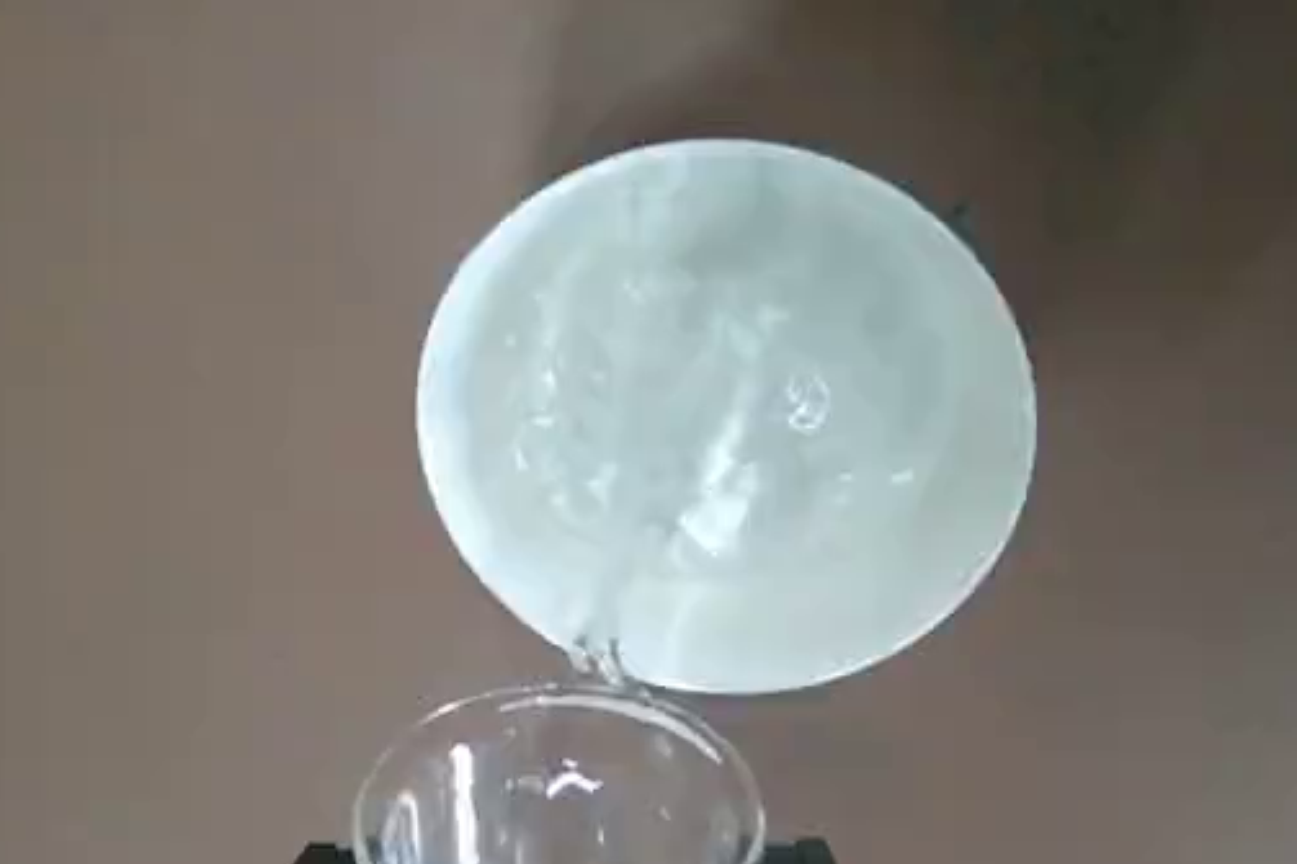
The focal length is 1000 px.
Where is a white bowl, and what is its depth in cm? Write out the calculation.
Location: (731, 403)
Opposite edges: (419, 416), (1032, 416)
Size in pixels = 1032 − 419 = 613 px
True size ≈ 11.6 cm
Distance from the camera = focal length × true size / size in pixels = 1000 × 11.6 / 613 = 18.9 cm
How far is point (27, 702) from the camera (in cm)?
33.4
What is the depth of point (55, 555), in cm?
29.4
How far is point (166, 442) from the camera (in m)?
0.27
